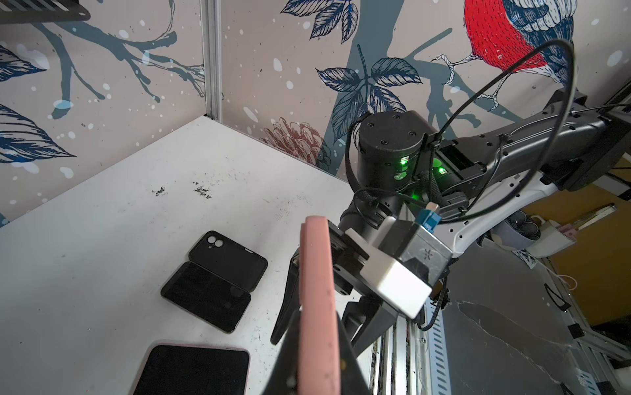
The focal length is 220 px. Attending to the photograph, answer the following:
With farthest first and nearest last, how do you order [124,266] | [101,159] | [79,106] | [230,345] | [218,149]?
[218,149] > [101,159] > [79,106] > [124,266] > [230,345]

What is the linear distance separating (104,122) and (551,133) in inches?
31.88

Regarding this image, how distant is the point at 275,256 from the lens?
50.6 centimetres

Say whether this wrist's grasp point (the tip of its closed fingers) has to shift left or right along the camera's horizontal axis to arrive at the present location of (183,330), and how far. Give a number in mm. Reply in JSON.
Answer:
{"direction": "left", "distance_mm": 216}

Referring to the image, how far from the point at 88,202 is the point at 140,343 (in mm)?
315

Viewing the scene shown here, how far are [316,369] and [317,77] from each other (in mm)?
690

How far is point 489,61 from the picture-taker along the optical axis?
507 mm

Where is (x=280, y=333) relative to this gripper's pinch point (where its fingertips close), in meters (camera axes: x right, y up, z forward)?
(-0.028, -0.061, 0.094)

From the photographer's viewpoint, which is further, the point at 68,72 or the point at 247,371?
the point at 68,72

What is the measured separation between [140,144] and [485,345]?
0.988m

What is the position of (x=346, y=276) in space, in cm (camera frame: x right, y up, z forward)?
(3.0, -7.2, 20.4)

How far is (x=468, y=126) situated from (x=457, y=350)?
0.511 m

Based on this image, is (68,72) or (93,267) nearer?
(93,267)

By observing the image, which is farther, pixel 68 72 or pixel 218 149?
pixel 218 149

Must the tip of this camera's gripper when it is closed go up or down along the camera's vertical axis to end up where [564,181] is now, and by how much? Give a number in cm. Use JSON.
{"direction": "up", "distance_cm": 6.6}

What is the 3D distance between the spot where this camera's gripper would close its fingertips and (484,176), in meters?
0.255

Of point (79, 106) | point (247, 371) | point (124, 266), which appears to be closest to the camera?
point (247, 371)

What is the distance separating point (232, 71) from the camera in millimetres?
733

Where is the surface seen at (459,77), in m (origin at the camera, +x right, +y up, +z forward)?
(0.355, 0.262, 0.543)

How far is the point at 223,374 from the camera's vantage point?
34.0 centimetres

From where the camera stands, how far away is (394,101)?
2.037ft

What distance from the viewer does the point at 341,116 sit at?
27.31 inches

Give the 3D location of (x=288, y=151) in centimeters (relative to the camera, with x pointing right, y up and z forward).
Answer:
(-10.0, 14.6, 84.8)

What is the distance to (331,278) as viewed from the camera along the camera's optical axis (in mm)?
78

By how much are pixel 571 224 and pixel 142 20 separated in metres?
1.319

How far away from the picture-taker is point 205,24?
65.4cm

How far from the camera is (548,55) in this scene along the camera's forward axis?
1.563 feet
